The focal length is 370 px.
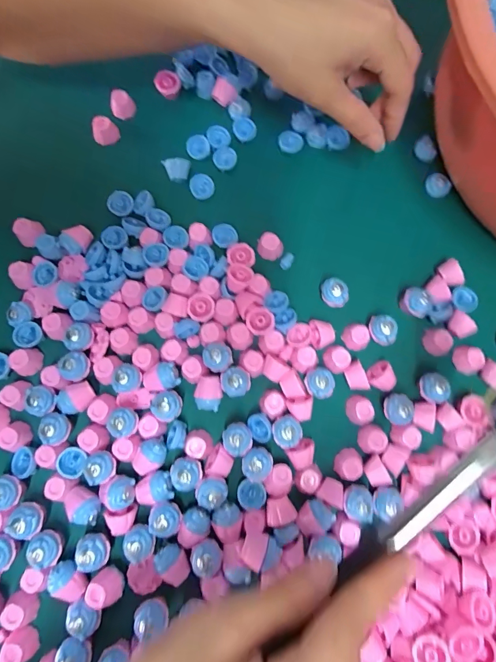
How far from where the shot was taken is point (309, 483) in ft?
0.85

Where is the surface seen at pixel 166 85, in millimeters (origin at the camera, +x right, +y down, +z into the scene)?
(-68, -209, 309)

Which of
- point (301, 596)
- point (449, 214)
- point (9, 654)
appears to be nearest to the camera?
point (301, 596)

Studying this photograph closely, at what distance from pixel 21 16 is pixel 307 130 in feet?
0.70

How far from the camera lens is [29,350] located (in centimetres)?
28.1

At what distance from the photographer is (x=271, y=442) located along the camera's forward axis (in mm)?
272

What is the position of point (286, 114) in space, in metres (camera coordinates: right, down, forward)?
(0.034, -0.189, 0.315)

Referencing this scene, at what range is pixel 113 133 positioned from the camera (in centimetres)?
31.1

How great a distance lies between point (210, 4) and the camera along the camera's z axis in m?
0.20

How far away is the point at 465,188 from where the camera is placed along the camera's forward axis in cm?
28.8

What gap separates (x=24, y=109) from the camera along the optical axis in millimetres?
306

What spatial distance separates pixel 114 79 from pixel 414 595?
0.46m

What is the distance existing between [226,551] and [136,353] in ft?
0.48

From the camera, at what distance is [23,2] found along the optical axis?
0.23 metres

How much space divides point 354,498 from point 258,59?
282mm

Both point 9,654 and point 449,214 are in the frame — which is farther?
point 449,214

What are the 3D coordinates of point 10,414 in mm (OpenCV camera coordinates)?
(-171, 59, 280)

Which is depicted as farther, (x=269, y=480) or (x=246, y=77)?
(x=246, y=77)

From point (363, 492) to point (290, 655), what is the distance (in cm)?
11.8

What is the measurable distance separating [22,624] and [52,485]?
0.278 feet

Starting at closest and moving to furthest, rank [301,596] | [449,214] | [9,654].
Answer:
[301,596], [9,654], [449,214]

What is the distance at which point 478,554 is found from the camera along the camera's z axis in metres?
0.25

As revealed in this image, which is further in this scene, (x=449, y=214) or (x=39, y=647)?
(x=449, y=214)
